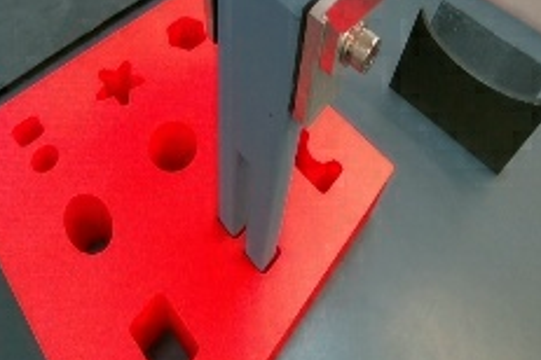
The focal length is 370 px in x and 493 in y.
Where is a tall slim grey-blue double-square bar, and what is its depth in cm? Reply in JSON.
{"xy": [256, 92], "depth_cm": 14.5}
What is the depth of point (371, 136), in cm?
34.8
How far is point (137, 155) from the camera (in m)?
0.257
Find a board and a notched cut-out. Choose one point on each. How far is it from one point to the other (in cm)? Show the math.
Board: at (118, 162), depth ≈ 25.3 cm
Notched cut-out: at (319, 167), depth ≈ 26.9 cm
Difference in the image plane ≈ 14.2 cm
Depth difference = 26.9 − 25.3 = 1.6 cm
Total distance = √(difference in the image plane² + depth difference²) = √(14.2² + 1.6²) = 14.3 cm
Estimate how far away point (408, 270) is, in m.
0.283
